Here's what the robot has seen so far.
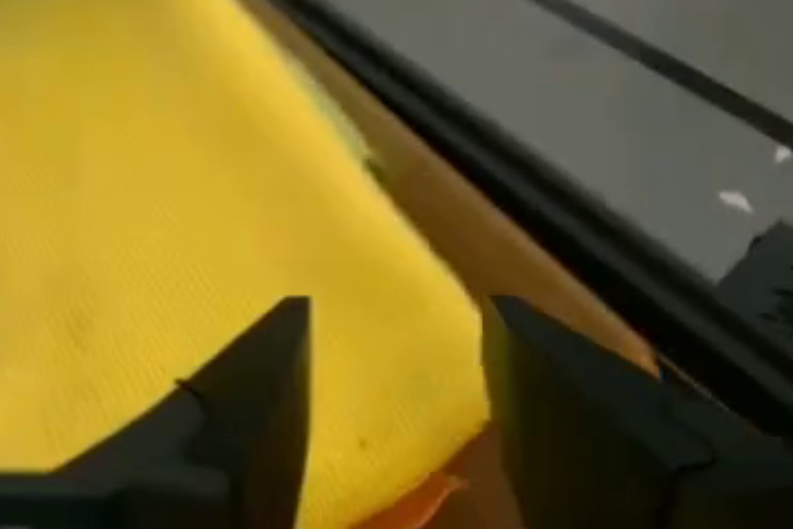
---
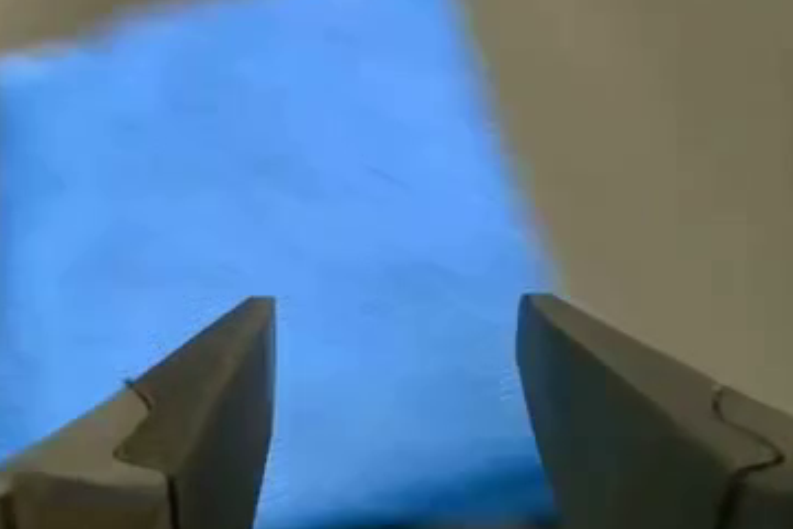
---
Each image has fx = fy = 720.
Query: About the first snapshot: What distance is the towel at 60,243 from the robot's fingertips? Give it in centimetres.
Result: around 12.2 cm
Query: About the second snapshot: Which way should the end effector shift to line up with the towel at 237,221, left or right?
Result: left
